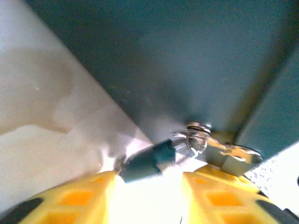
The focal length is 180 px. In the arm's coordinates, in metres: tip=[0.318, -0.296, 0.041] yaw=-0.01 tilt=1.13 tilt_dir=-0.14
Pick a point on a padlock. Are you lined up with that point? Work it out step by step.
Padlock: at (146, 161)
Going straight down, the gripper lands at: (105, 163)
Error right in the image ≈ 0.008 m
Error up in the image ≈ 0.004 m
Image right, in the arm's axes = (cos(yaw), sin(yaw)) = (cos(-0.01), sin(-0.01)) = (1.000, -0.010)
Image up, in the arm's axes = (-sin(yaw), cos(yaw)) = (0.010, 1.000)
Move = error right · image right + error up · image up = 0.008 · (1.000, -0.010) + 0.004 · (0.010, 1.000) = (0.008, 0.004) m
Target = tip + move = (0.318, -0.296) + (0.008, 0.004) = (0.326, -0.292) m
Length of the move = √(0.008² + 0.004²) = 0.009 m
Lined up (within 0.02 m)? 0.009 < 0.02, so yes
